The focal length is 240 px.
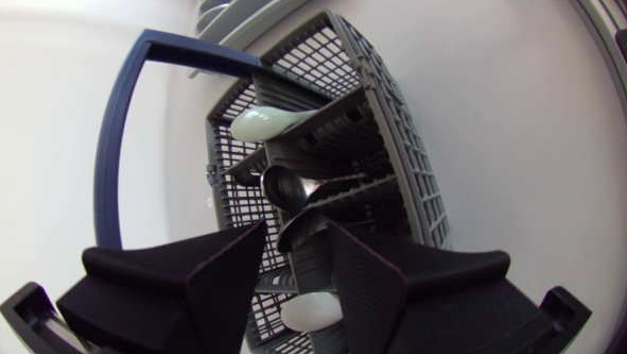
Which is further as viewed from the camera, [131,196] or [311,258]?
[131,196]

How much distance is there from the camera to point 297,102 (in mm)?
186

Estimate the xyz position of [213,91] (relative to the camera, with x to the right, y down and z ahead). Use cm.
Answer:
(-20.0, -17.0, 43.4)

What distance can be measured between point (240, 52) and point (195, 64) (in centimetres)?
3.4

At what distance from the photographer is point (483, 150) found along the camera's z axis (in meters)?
0.166

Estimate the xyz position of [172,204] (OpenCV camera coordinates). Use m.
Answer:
(-0.371, 0.078, 0.557)

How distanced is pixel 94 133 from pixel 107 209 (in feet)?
2.152

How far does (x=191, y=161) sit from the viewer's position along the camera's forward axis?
48.3 centimetres

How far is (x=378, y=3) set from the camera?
0.221 meters

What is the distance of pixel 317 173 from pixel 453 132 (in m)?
0.125

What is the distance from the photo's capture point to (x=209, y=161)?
0.636 ft

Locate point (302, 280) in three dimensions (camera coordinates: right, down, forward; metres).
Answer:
(-0.005, 0.061, 0.133)

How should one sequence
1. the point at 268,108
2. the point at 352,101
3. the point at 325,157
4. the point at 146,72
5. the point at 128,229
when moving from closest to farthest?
1. the point at 352,101
2. the point at 268,108
3. the point at 325,157
4. the point at 128,229
5. the point at 146,72

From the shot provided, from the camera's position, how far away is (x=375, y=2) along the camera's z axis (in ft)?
0.733

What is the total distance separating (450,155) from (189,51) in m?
0.212

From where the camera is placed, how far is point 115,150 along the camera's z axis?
0.069m

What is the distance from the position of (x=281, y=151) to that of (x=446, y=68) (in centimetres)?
17.0

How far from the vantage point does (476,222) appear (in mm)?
168

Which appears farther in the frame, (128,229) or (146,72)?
(146,72)

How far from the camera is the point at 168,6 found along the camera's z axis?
65.5 cm

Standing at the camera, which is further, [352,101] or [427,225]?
[352,101]

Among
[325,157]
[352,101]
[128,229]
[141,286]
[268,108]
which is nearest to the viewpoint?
[141,286]

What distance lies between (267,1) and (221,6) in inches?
5.19
